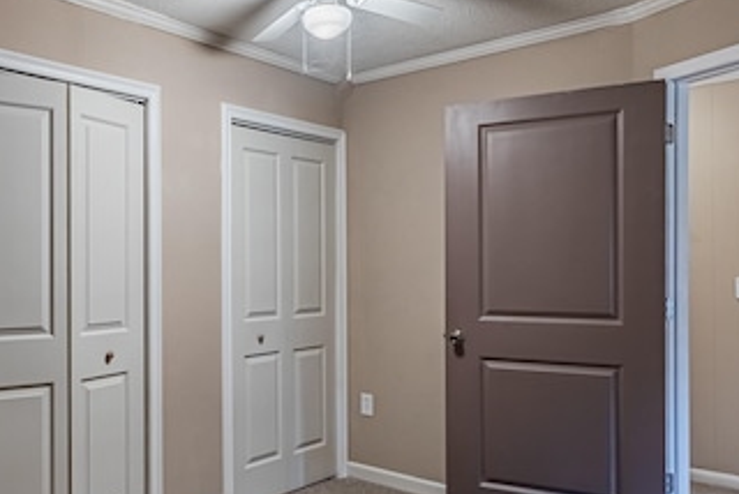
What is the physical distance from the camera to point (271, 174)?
384 cm

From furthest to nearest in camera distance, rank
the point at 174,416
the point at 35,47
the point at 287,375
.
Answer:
the point at 287,375, the point at 174,416, the point at 35,47

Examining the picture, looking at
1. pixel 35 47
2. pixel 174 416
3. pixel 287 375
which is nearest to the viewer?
pixel 35 47

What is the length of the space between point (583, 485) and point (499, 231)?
1.15 meters

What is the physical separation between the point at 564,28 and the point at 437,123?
761 millimetres

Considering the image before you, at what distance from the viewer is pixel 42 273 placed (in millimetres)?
2620

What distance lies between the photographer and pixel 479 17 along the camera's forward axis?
11.3ft

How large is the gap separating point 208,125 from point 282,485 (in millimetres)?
1946

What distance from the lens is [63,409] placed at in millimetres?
2669

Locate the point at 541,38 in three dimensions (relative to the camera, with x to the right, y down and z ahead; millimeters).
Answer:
(800, -1002, 3709)

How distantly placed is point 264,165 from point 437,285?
3.69 ft

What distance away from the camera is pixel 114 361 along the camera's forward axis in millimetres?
2918

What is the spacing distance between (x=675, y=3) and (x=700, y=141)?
4.86 ft

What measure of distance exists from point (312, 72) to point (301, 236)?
0.91 m

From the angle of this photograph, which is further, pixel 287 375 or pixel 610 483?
pixel 287 375

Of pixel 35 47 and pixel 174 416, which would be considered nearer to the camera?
pixel 35 47

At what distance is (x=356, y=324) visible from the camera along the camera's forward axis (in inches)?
168

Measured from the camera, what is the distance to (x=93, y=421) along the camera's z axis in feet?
9.22

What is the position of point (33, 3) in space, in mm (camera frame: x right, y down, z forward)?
(-1295, -940, 2651)

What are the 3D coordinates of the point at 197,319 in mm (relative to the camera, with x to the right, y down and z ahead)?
(-824, 347, 3341)

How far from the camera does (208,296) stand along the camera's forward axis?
341 cm

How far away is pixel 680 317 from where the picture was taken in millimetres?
3240
